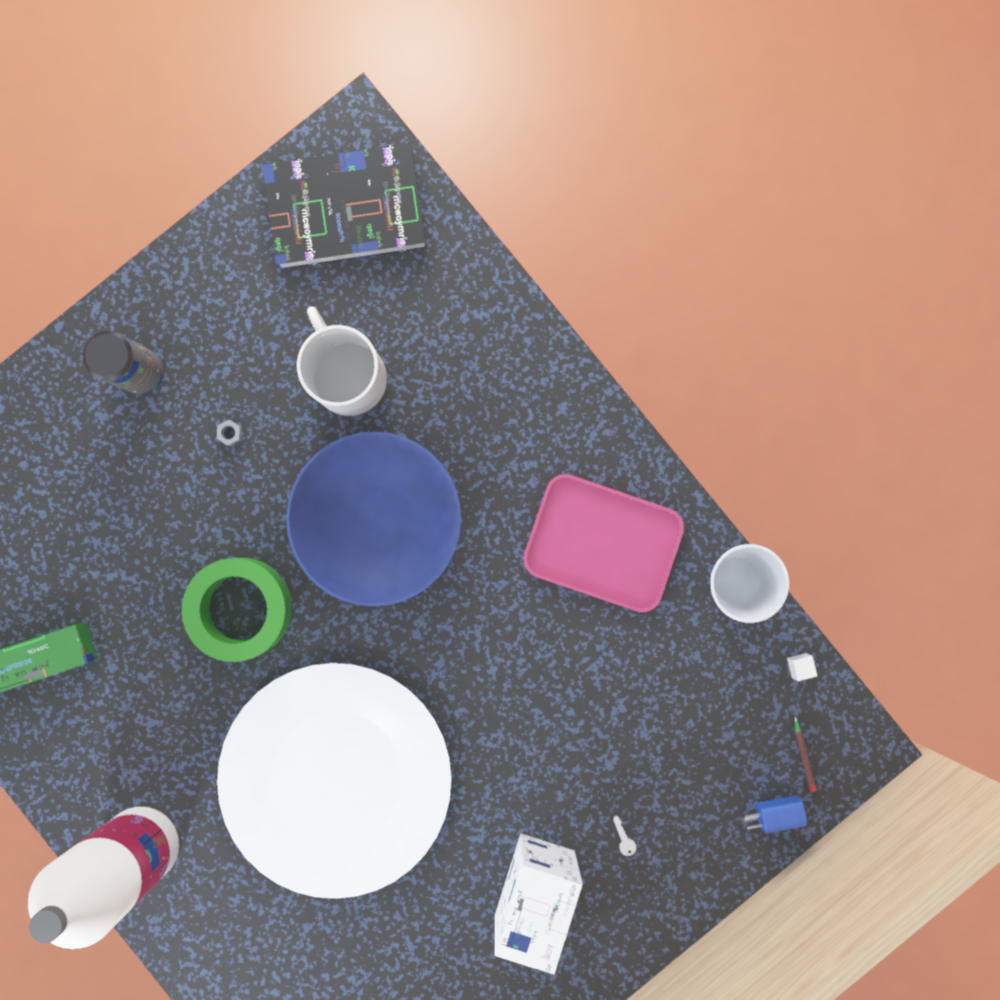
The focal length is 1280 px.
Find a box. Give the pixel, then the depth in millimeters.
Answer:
[537,904], 1328 millimeters

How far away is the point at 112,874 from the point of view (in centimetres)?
124.6

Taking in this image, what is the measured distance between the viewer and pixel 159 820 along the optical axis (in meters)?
1.448

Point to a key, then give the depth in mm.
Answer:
(625,841), 1470 mm

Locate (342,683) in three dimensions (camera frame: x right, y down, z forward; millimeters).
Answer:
(-180, 210, 1465)

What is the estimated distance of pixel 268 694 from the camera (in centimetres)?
146.1

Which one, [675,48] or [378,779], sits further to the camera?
[675,48]

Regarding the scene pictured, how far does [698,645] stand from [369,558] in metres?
0.393

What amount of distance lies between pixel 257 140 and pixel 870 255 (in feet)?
3.398

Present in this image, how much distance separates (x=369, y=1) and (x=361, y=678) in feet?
4.056

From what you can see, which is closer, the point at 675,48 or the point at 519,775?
the point at 519,775

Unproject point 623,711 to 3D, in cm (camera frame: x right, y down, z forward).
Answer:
(14.3, 24.4, 147.8)

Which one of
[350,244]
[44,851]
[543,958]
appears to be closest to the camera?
[543,958]

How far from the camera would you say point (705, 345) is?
83.40 inches

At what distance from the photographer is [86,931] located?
121.1 cm

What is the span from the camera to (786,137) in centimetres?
212.9

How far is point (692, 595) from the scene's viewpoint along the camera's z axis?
1.482m

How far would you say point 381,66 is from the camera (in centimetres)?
213.2

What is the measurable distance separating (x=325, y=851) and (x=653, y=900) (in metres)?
0.381
